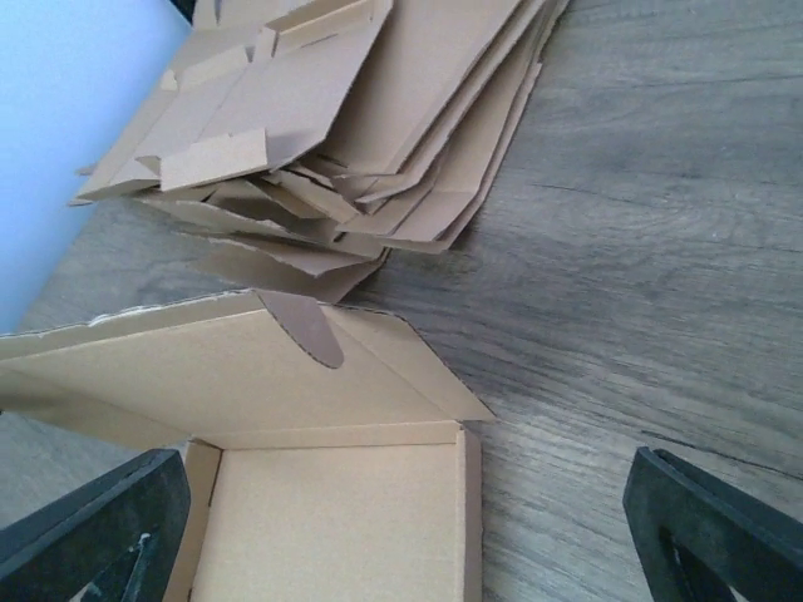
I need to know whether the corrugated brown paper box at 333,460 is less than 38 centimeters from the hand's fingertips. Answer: yes
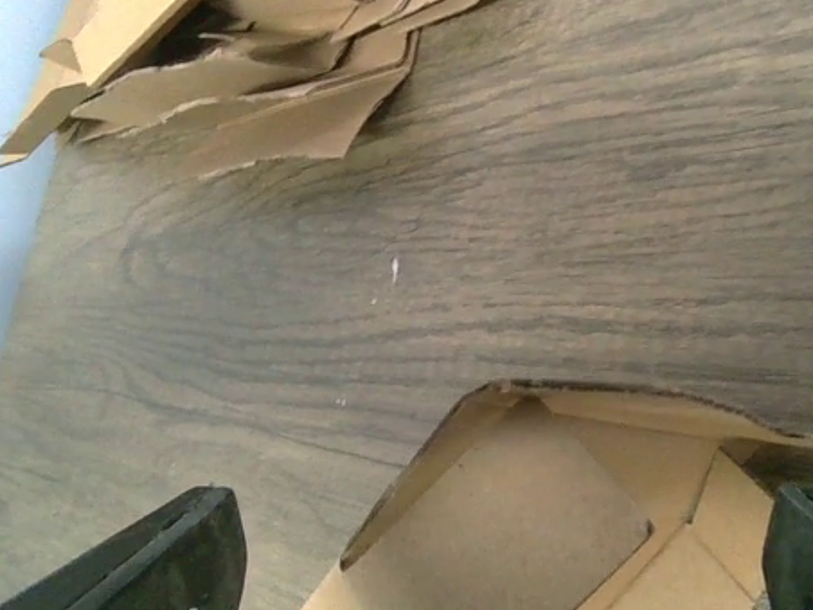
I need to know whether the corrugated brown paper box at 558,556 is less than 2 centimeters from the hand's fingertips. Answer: yes
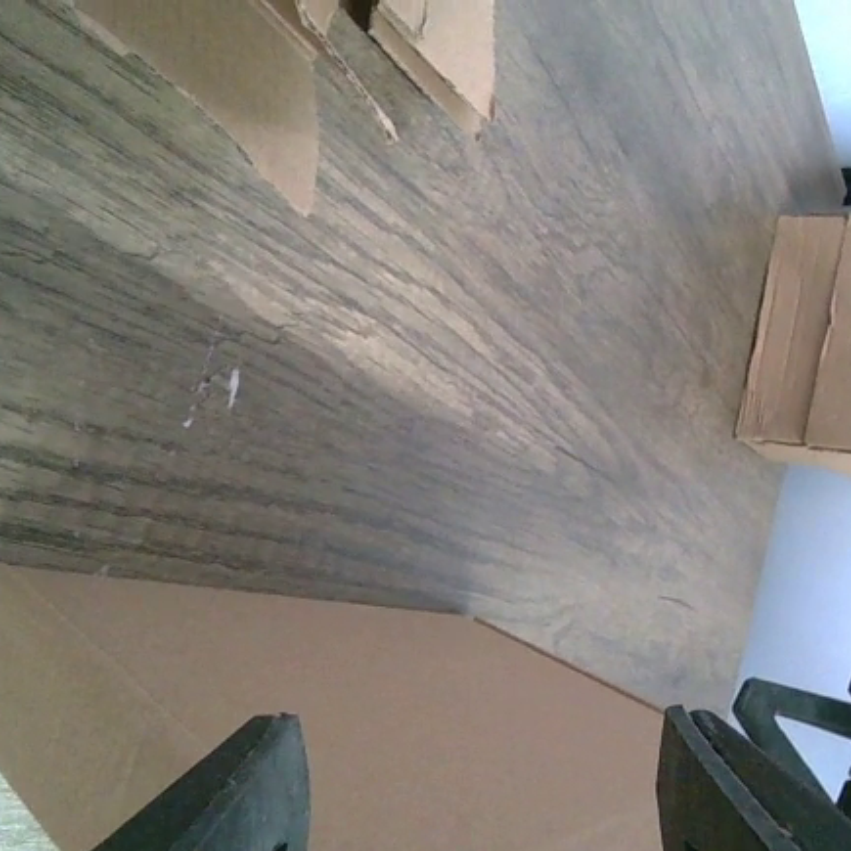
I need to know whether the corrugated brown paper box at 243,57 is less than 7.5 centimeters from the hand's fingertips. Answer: no
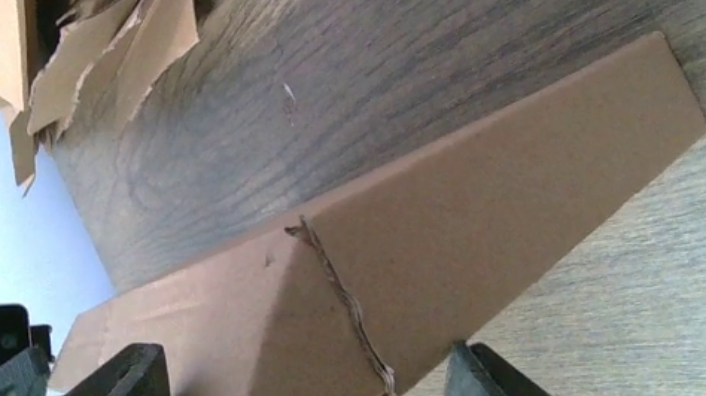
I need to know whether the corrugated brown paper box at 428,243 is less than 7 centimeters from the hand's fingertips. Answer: yes
